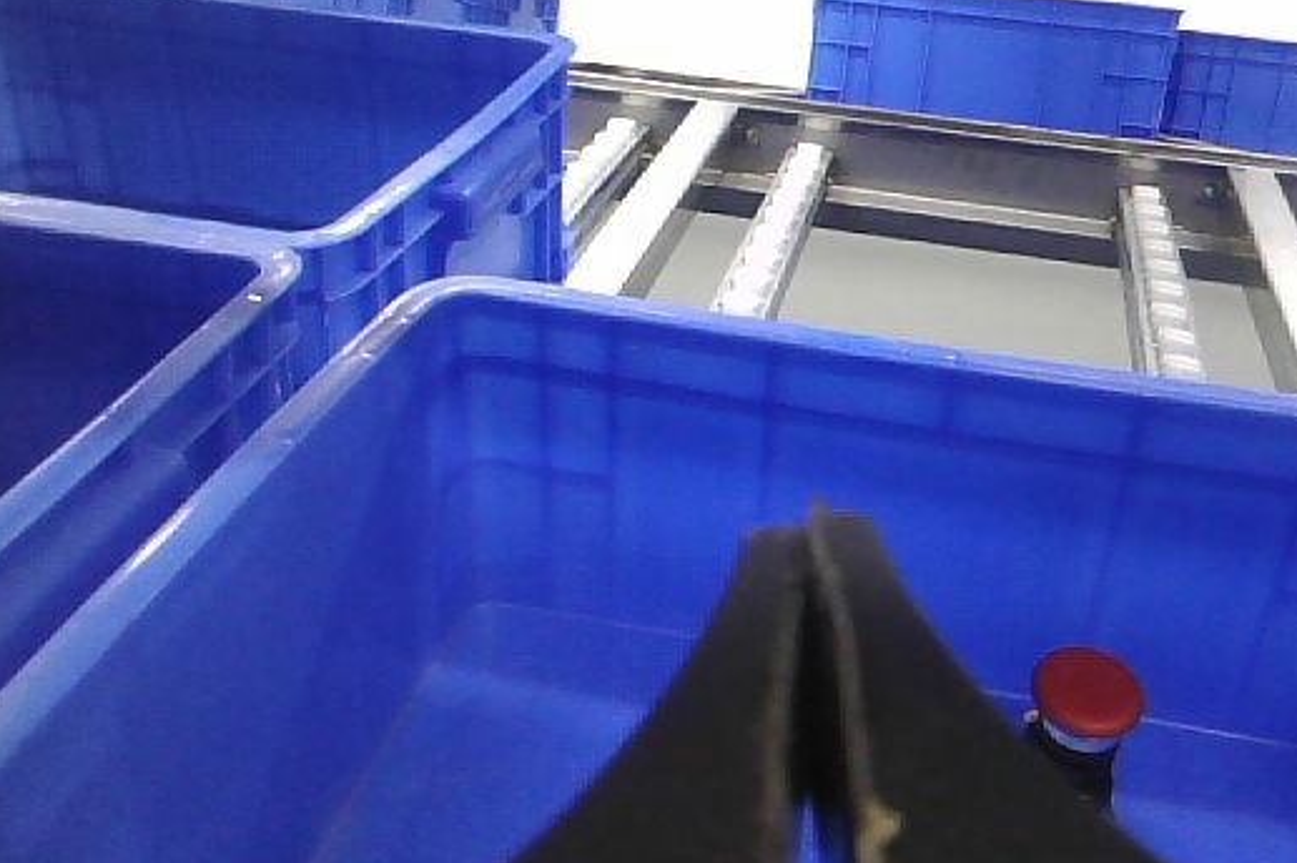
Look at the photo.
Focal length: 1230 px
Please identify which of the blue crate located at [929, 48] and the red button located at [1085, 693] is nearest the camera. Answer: the red button
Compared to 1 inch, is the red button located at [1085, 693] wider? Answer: yes
